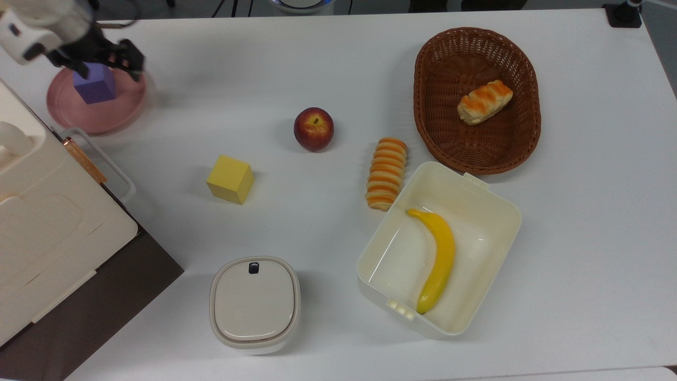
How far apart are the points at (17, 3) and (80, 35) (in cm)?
9.5
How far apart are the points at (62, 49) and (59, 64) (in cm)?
11.1
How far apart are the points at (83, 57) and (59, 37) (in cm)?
6.6
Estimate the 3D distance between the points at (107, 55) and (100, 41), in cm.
3.6
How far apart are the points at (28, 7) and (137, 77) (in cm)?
24.6
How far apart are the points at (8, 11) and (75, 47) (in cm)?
8.8
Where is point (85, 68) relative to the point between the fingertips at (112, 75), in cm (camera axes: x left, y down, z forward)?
4.2, -1.0, -1.2
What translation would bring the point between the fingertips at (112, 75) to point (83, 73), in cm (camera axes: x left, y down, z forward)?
4.3, 0.0, -1.6
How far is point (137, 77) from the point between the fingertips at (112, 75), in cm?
5.3
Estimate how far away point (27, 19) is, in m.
0.616
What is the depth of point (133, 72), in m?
0.818
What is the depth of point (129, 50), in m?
0.759
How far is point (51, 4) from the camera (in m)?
0.607
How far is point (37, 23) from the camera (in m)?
0.623
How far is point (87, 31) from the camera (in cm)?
69.2
